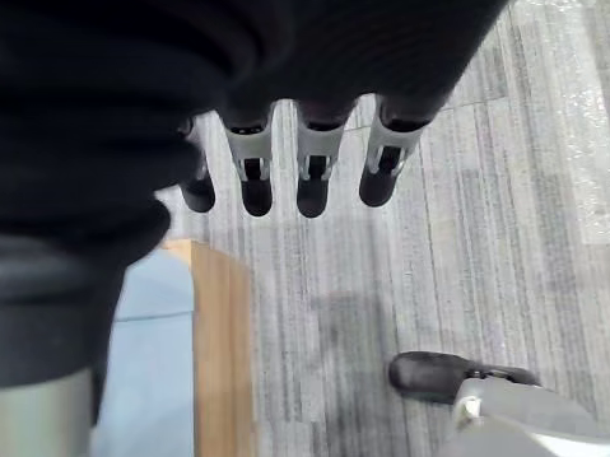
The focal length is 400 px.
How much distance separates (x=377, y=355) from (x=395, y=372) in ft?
0.110

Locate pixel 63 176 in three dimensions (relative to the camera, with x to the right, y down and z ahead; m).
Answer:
(-0.036, -0.008, 0.057)

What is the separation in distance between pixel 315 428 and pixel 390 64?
60.3 centimetres

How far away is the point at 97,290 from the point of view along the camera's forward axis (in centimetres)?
7.4

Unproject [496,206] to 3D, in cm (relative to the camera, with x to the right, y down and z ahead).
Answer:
(27.0, -2.8, 62.5)

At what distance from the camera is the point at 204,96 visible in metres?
0.069

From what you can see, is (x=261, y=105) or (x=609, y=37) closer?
(x=261, y=105)

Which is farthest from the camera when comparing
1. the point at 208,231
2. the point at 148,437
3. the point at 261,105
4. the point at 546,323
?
the point at 208,231

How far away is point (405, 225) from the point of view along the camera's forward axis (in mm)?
639

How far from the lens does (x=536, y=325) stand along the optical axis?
57.8cm

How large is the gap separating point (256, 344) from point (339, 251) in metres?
0.202

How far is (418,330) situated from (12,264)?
597 mm

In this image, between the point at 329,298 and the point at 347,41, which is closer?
the point at 347,41

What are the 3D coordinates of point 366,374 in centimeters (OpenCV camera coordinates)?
(9.1, 21.9, 59.6)

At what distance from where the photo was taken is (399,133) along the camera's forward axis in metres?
0.135

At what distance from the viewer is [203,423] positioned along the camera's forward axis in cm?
44.5

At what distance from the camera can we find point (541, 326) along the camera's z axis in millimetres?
576

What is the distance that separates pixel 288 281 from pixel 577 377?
1.325 feet

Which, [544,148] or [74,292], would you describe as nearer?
[74,292]

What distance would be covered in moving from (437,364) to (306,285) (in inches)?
8.56

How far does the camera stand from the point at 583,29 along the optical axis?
660 millimetres

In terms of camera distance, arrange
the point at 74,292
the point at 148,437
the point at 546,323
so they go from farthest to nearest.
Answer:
the point at 546,323, the point at 148,437, the point at 74,292

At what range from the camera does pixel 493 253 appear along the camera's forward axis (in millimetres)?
610
